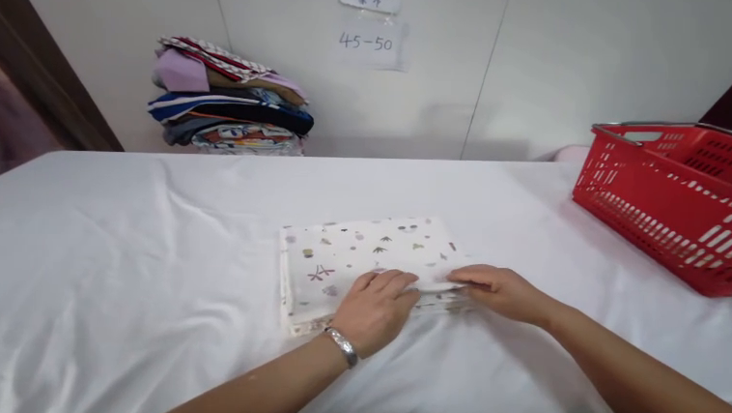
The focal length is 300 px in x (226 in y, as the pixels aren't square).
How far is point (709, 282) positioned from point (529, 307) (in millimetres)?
409

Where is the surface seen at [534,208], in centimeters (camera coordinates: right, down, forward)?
(40.5, 0.7, 67.8)

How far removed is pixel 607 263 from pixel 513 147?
1.377 m

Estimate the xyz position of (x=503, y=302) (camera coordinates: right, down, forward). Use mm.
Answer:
(169, 155, 345)

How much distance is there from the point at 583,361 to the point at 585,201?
0.548 metres

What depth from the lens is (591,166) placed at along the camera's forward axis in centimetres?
64.0

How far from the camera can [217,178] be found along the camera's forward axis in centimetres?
76.3

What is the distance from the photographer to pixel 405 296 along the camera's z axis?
0.353m

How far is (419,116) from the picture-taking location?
137.1 centimetres

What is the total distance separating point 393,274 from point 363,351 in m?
0.113

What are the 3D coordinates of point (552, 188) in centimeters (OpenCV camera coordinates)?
(52.2, -6.3, 78.4)

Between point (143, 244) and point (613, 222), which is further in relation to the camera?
point (613, 222)

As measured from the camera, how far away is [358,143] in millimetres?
1428

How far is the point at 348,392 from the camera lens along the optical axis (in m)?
0.340

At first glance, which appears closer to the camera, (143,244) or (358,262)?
(358,262)

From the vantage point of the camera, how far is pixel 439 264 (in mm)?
472

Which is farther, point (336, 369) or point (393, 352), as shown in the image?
point (393, 352)

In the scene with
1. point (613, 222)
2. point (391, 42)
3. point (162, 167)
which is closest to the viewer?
point (613, 222)

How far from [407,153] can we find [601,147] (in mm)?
989

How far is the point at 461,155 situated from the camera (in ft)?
5.186

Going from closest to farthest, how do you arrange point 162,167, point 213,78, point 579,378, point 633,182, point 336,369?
point 336,369 → point 579,378 → point 633,182 → point 162,167 → point 213,78

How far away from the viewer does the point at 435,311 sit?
43.2 centimetres

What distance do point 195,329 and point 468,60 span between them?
1.459m
